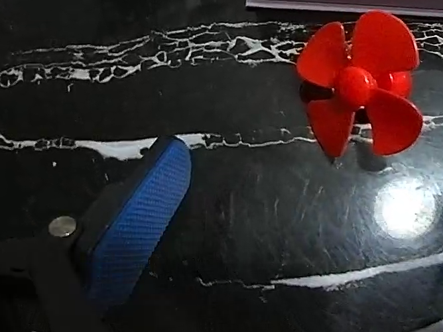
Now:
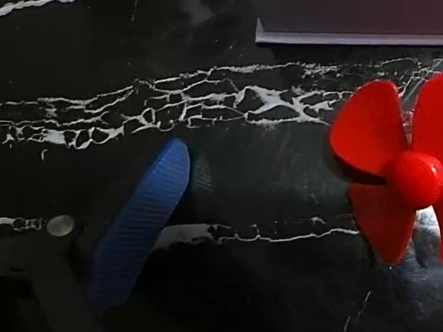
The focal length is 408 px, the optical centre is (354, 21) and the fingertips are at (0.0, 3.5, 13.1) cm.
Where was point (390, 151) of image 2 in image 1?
[337, 69]
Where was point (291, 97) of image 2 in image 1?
[270, 44]
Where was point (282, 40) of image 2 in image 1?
[265, 5]
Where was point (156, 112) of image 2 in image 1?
[168, 54]
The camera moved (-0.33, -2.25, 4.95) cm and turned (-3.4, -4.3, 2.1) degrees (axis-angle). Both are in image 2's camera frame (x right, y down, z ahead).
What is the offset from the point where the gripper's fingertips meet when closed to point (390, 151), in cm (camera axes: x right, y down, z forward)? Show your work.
In image 1: (337, 69)
Lens distortion: small
Without the rotation = (337, 69) rotated by (3.4, 4.3, -2.1) degrees = (369, 45)
Disparity in y = 45 - 151 = -106 px
Pixels from centre = 45 - 21 = 24 px
Depth = (focal length * move down - pixels from centre * move ahead) / disparity = (408 * (-2.25) - 24 * 4.95) / (-106) = (-918 - 118.8) / (-106) = -1036.8 / (-106) = 9.8 cm
Right of the camera = (x - centre x) * depth / focal length = (390 - 354) * 9.8 / 408 = 0.9 cm
Down from the camera = (y - centre y) * depth / focal length = (151 - 21) * 9.8 / 408 = 3.1 cm
From the fingertips = (right, down, depth) - fingertips = (0.9, 3.1, 9.8) - (0.0, 3.5, 13.1) = (0.9, -0.4, -3.3) cm
Between the fingers? maybe
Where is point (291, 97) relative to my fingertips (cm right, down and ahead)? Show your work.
In image 1: (270, 44)
Lens distortion: small
Without the rotation = (270, 44) rotated by (3.4, 4.3, -2.1) degrees = (302, 22)
Disparity in y = 22 - 97 = -75 px
Pixels from centre = 22 - 21 = 1 px
Depth = (focal length * move down - pixels from centre * move ahead) / disparity = (408 * (-2.25) - 1 * 4.95) / (-75) = (-918 - 4.95) / (-75) = -922.95 / (-75) = 12.3 cm
Right of the camera = (x - centre x) * depth / focal length = (291 - 354) * 12.3 / 408 = -1.9 cm
Down from the camera = (y - centre y) * depth / focal length = (97 - 21) * 12.3 / 408 = 2.3 cm
From the fingertips = (right, down, depth) - fingertips = (-1.9, 2.3, 12.3) - (0.0, 3.5, 13.1) = (-1.9, -1.2, -0.8) cm
Between the fingers? maybe
